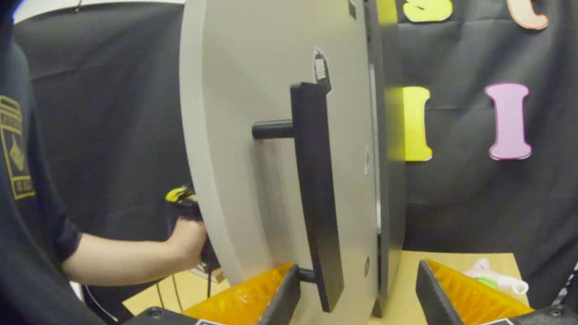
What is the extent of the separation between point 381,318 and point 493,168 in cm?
56.2

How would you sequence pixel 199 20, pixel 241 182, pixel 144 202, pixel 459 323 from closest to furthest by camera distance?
pixel 459 323 < pixel 199 20 < pixel 241 182 < pixel 144 202

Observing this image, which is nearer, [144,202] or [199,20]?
[199,20]

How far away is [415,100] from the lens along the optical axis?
69.9cm

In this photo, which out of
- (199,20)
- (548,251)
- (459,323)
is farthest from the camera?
(548,251)

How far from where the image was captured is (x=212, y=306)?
0.317ft

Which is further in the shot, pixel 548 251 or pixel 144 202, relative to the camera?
pixel 144 202

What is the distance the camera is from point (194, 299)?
0.629 meters

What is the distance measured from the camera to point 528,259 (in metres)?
0.505

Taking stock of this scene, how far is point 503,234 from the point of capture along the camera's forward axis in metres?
0.562

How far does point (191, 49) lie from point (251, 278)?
0.129 m

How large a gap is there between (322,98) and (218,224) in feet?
0.278

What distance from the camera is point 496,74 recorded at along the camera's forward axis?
0.531 m

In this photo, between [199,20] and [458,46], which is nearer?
[199,20]

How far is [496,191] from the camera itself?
570mm

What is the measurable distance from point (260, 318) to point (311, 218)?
0.194ft

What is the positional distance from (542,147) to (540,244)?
1.195 ft

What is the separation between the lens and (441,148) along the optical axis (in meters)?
0.664

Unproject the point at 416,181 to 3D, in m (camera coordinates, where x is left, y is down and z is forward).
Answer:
(-0.387, 0.069, 0.720)

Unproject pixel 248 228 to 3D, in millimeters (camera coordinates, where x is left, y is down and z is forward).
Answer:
(22, 38, 129)

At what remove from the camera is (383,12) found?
38.6 centimetres

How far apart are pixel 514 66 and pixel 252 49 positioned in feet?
2.592

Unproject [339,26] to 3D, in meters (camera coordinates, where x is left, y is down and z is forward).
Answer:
(-0.047, -0.174, 0.250)
